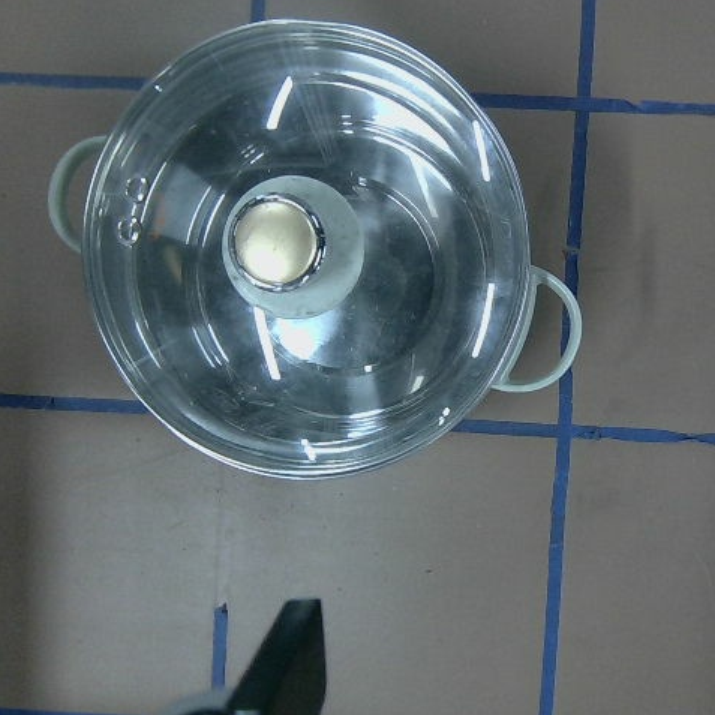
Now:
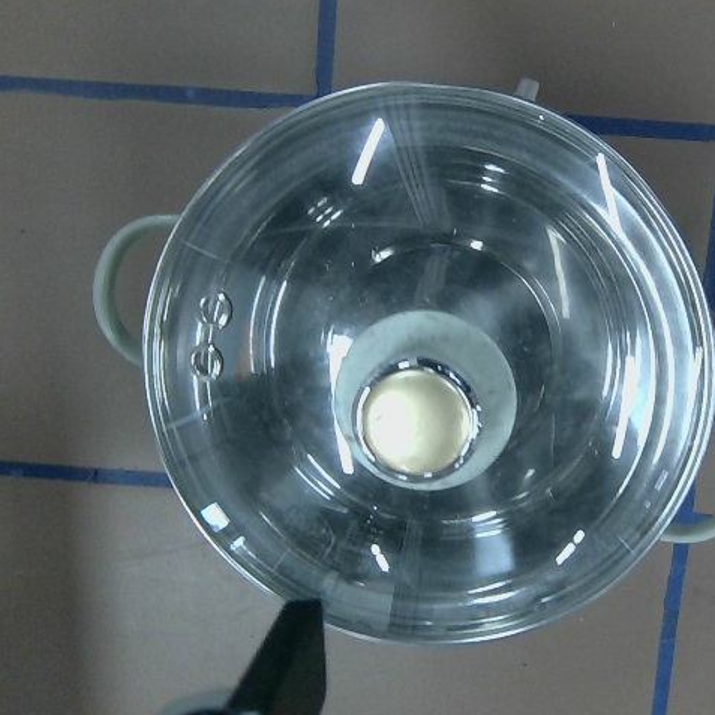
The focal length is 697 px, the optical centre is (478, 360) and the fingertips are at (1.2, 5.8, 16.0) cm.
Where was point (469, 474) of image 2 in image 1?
[326, 299]
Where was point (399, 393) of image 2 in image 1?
[263, 220]
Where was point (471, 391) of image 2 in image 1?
[320, 226]
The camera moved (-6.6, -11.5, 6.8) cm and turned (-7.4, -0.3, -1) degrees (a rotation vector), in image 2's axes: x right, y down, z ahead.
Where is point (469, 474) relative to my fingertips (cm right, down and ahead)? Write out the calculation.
In image 1: (326, 299)
Lens distortion: small
Without the rotation = (326, 299) rotated by (7.4, 0.3, 1) degrees = (329, 204)
Shift in y = 204 − 474 = -270 px
Pixels from centre = 204 − 360 = -156 px
Depth = (focal length × move down − pixels from centre × move ahead) / shift = (697 × (-11.5) − (-156) × 6.8) / (-270) = (-8015.5 − (-1060.8)) / (-270) = -6954.7 / (-270) = 25.8 cm
Right of the camera = (x − centre x) × depth / focal length = (469 − 478) × 25.8 / 697 = -0.3 cm
Down from the camera = (y − centre y) × depth / focal length = (474 − 360) × 25.8 / 697 = 4.2 cm
Offset = (right, down, depth) − fingertips = (-0.3, 4.2, 25.8) − (1.2, 5.8, 16.0) = (-1.5, -1.6, 9.8) cm
Is that point where the fingertips would close? no
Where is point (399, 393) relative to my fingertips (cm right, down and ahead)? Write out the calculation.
In image 1: (263, 220)
Lens distortion: small
Without the rotation = (263, 220) rotated by (7.4, 0.3, 1) degrees = (263, 120)
Shift in y = 120 − 393 = -273 px
Pixels from centre = 120 − 360 = -240 px
Depth = (focal length × move down − pixels from centre × move ahead) / shift = (697 × (-11.5) − (-240) × 6.8) / (-273) = (-8015.5 − (-1632)) / (-273) = -6383.5 / (-273) = 23.4 cm
Right of the camera = (x − centre x) × depth / focal length = (399 − 478) × 23.4 / 697 = -2.7 cm
Down from the camera = (y − centre y) × depth / focal length = (393 − 360) × 23.4 / 697 = 1.1 cm
Offset = (right, down, depth) − fingertips = (-2.7, 1.1, 23.4) − (1.2, 5.8, 16.0) = (-3.9, -4.7, 7.4) cm
Is that point where the fingertips would close? no
